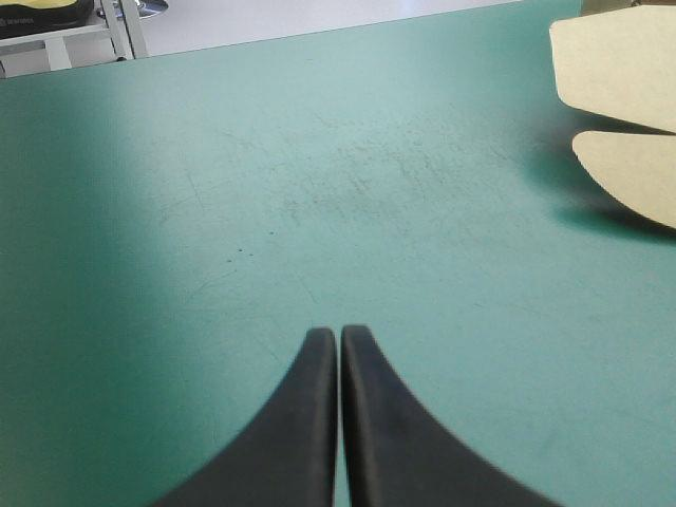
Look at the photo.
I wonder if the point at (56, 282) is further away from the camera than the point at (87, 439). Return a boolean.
true
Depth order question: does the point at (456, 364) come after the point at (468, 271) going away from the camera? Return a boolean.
false
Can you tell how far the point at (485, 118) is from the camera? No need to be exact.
~54 centimeters
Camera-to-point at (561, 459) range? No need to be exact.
~26 centimeters
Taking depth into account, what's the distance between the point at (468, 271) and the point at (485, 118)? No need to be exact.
~23 centimeters
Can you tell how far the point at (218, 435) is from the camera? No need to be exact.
~28 centimeters
